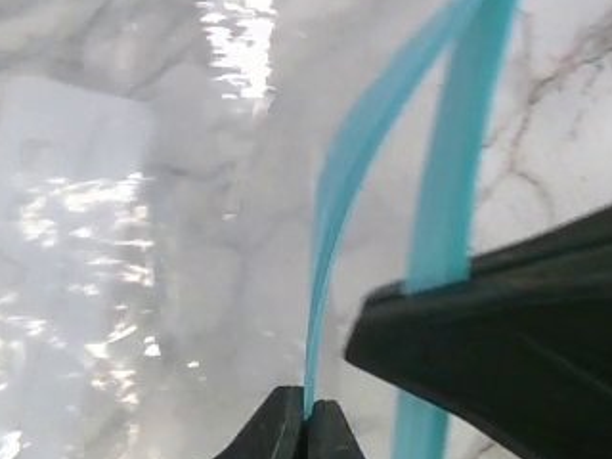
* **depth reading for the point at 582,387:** 13.6 centimetres.
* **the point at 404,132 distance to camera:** 31.1 centimetres.
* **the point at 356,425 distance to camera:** 31.9 centimetres.
